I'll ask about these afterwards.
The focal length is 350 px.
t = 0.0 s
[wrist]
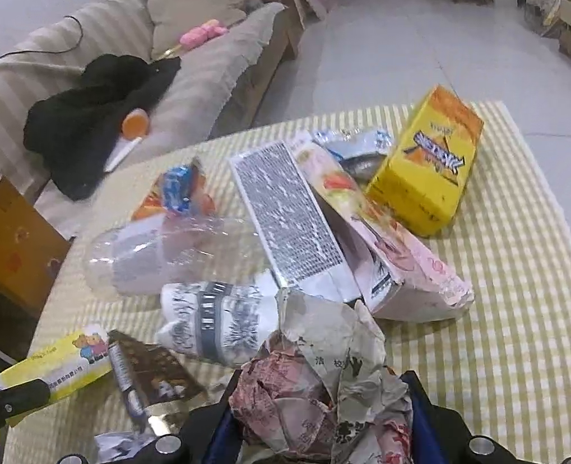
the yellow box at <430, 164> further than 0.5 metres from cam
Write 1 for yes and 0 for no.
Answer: 0
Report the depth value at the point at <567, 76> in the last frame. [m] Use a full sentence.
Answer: The point at <567, 76> in the last frame appears at a camera distance of 1.104 metres.
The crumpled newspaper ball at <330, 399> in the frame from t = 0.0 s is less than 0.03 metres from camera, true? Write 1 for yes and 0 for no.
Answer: 0
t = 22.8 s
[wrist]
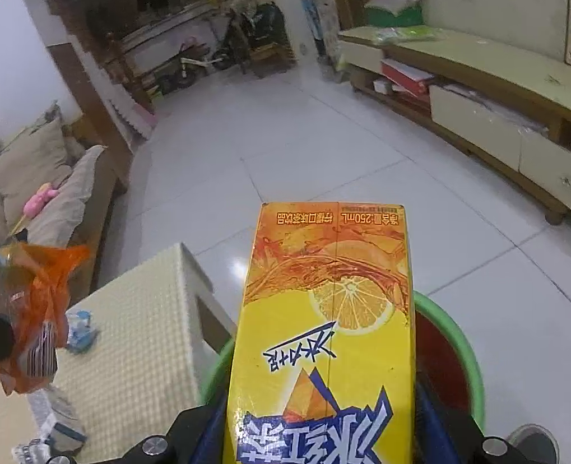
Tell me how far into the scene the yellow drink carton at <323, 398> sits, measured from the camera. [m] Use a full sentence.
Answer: The image puts the yellow drink carton at <323, 398> at a depth of 0.090 metres.
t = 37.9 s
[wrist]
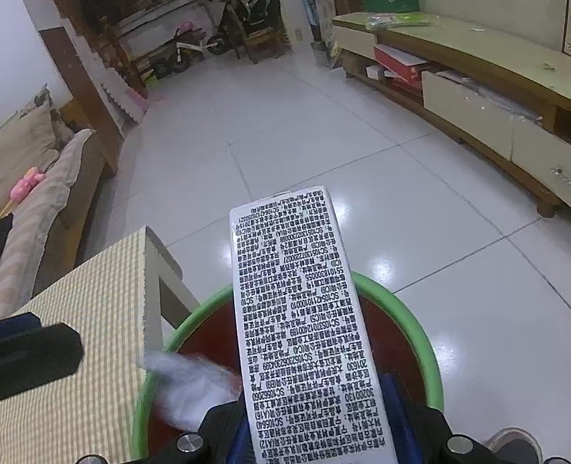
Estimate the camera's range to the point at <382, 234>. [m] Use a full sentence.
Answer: From the lens, the point at <382, 234> is about 0.955 metres away.
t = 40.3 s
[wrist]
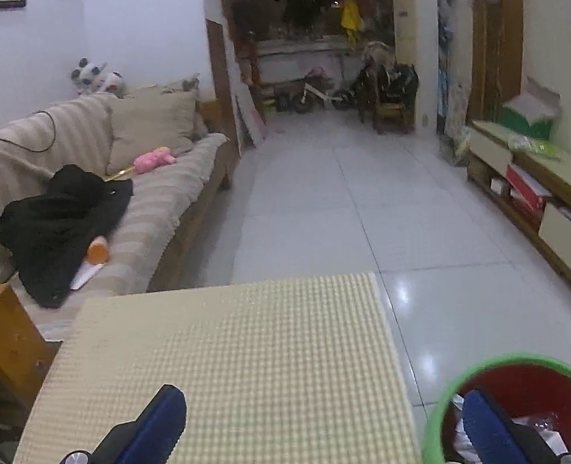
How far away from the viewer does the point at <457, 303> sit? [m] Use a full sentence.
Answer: In camera coordinates, the point at <457, 303> has a depth of 1.082 metres.
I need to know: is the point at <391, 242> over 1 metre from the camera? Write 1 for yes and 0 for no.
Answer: 1
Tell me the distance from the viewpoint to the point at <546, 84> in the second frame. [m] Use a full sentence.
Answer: The range from the camera to the point at <546, 84> in the second frame is 0.718 metres.
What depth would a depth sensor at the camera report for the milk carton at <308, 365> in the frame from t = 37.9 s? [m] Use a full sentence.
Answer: The z-distance from the camera to the milk carton at <308, 365> in the frame from t = 37.9 s is 0.089 metres.
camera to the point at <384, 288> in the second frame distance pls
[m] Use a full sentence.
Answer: The distance from the camera to the point at <384, 288> in the second frame is 0.107 metres.
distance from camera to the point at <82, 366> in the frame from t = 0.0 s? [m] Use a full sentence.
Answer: The distance from the camera to the point at <82, 366> in the frame from t = 0.0 s is 0.212 metres.
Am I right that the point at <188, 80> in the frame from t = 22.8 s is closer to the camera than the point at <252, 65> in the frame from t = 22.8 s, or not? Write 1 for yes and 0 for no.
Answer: 0
